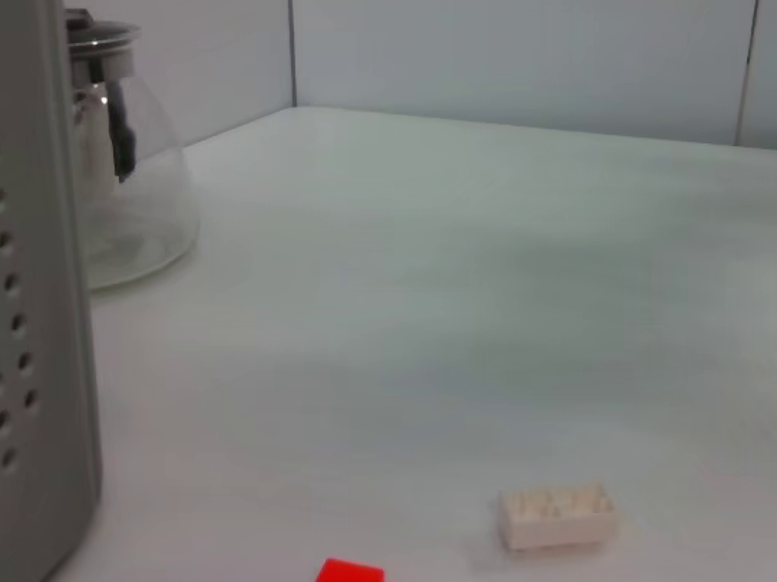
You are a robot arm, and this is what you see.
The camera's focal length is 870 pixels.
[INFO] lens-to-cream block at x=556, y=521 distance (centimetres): 25.0
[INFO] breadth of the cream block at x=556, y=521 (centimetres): 1.7
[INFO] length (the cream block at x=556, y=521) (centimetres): 3.4
